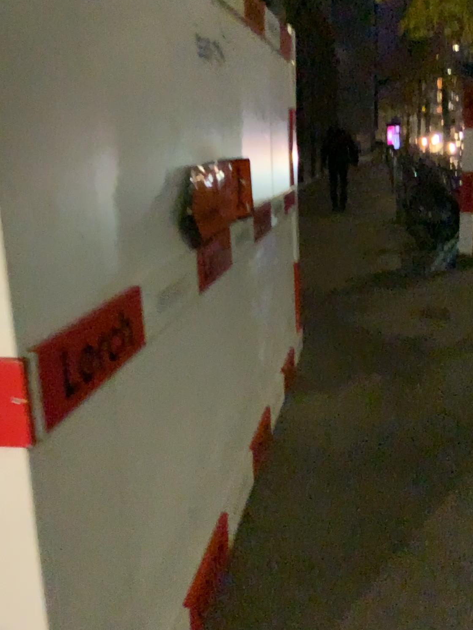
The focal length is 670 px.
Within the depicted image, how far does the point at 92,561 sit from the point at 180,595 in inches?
21.6

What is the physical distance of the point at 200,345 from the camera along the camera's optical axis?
2254mm

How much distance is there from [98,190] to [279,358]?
10.8ft

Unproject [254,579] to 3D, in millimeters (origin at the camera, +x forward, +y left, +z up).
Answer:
(2310, -58, -892)

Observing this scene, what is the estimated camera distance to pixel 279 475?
3043 mm

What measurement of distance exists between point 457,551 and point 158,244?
158 centimetres

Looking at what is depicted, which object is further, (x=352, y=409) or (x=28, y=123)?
(x=352, y=409)

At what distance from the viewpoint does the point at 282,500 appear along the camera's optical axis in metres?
2.82

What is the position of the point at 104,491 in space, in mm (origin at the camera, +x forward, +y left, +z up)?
(1469, 287, -383)

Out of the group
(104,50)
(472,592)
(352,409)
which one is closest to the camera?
(104,50)

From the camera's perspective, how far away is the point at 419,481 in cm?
293

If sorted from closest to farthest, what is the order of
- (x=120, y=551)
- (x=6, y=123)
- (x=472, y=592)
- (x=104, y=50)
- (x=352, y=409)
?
1. (x=6, y=123)
2. (x=104, y=50)
3. (x=120, y=551)
4. (x=472, y=592)
5. (x=352, y=409)

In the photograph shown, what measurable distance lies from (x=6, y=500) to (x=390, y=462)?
7.41 ft

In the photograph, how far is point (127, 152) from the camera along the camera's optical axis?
5.25 ft

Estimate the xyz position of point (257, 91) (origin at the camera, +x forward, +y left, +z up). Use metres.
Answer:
(3.16, -0.10, 1.06)

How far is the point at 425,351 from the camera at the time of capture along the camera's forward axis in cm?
464

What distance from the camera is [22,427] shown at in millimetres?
1112

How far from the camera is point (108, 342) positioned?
1.42 m

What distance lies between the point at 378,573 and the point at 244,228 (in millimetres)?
1624

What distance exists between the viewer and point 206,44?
7.48 feet

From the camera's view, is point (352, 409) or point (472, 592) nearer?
point (472, 592)

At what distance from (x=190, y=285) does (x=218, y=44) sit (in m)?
0.96
